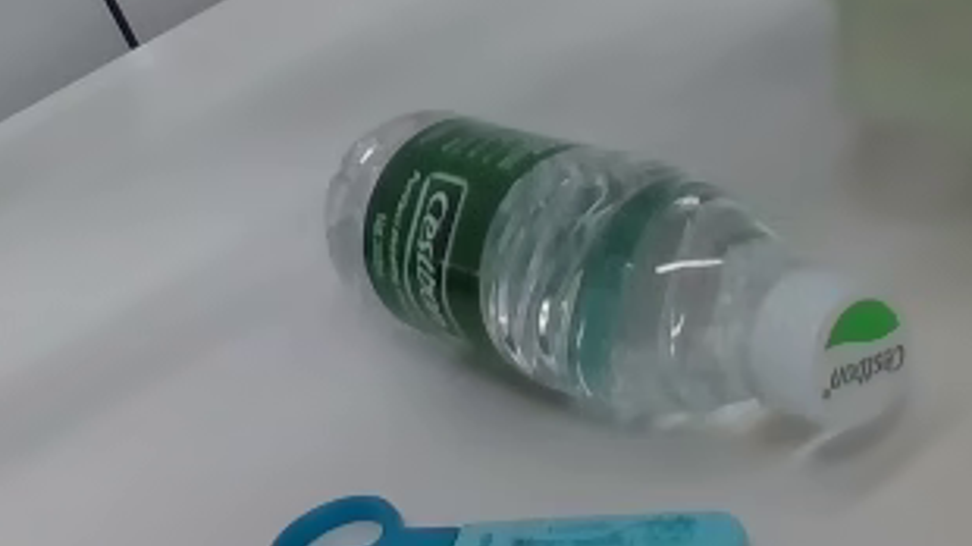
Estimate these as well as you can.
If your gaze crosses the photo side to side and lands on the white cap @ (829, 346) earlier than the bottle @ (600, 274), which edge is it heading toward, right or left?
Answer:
left
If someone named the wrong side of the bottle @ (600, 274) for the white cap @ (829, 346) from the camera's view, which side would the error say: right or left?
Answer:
left
